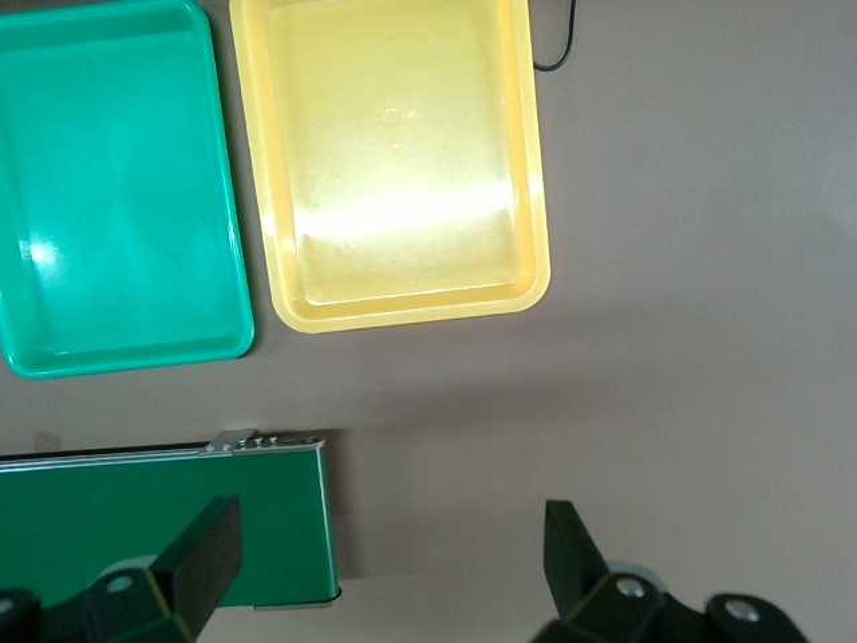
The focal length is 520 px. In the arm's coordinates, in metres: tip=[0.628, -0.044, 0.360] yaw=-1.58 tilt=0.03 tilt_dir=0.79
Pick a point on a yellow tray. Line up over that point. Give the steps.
Yellow tray: pixel (391, 107)
Where the gripper would land: (426, 349)
Gap right in the image ≈ -0.030 m
Gap up in the image ≈ 0.236 m
Image right, in the arm's axes = (cos(yaw), sin(yaw)) = (cos(-1.58), sin(-1.58)) = (-0.009, -1.000)
Image up, in the arm's axes = (-sin(yaw), cos(yaw)) = (1.000, -0.009)
Move = gap right × image right + gap up × image up = -0.030 × (-0.009, -1.000) + 0.236 × (1.000, -0.009) = (0.236, 0.028) m
Target = tip + move = (0.628, -0.044) + (0.236, 0.028) = (0.864, -0.016) m
Distance to move = √(0.236² + 0.028²) = 0.238 m
Lined up before moving (within 0.02 m)? 0.238 ≥ 0.02, so no
